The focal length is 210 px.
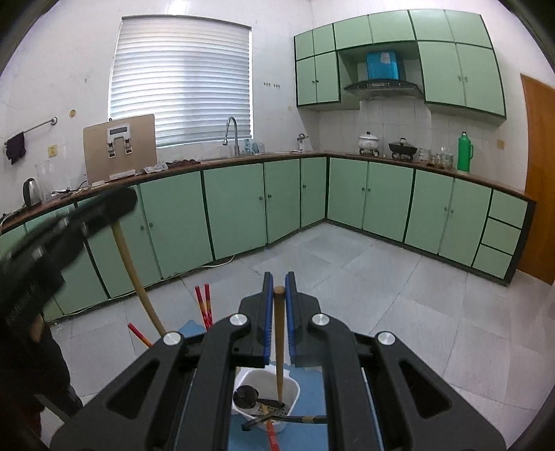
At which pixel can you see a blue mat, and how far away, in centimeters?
(312, 402), 27.0 centimeters

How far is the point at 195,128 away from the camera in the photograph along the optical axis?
5.665ft

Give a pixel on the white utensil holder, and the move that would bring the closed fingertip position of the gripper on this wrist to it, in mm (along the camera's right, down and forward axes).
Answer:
[293,385], offset (18, 163, 85)

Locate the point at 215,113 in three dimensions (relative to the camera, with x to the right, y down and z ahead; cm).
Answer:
(-61.1, -110.3, 180.0)

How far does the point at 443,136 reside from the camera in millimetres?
1537

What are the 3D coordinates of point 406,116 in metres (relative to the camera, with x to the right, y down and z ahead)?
(1.394, -1.196, 1.783)

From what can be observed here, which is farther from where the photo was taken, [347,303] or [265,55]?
[265,55]

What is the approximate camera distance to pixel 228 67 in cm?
169.0

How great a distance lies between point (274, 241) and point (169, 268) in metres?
1.001

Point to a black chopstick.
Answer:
(288,418)

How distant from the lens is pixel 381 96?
1.837m

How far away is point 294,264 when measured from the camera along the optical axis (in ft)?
5.421

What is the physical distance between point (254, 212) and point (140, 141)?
3.459 feet

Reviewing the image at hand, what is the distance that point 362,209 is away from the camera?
2043 mm

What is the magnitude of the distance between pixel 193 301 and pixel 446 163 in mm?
2207

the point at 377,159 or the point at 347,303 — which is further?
the point at 377,159

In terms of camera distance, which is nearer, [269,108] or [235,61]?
[235,61]

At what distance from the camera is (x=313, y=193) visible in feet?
7.099

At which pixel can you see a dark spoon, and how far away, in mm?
[247,396], 203 mm

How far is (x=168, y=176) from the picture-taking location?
3.922 ft

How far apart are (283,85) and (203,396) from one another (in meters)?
2.752
